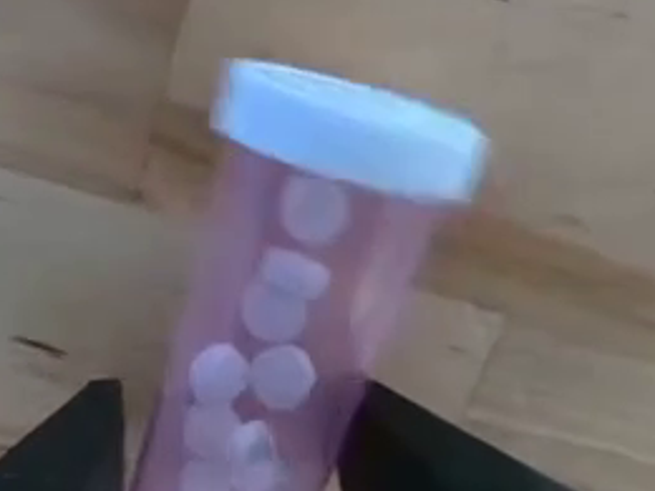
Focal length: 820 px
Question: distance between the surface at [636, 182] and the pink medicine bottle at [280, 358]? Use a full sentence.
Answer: Between the surface at [636, 182] and the pink medicine bottle at [280, 358], the distance is 48 mm.

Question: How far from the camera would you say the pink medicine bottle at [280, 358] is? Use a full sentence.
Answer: The image puts the pink medicine bottle at [280, 358] at a depth of 89 mm.

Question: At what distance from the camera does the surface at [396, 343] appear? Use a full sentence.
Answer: Along the camera's viewing axis, the surface at [396, 343] is 108 mm out.

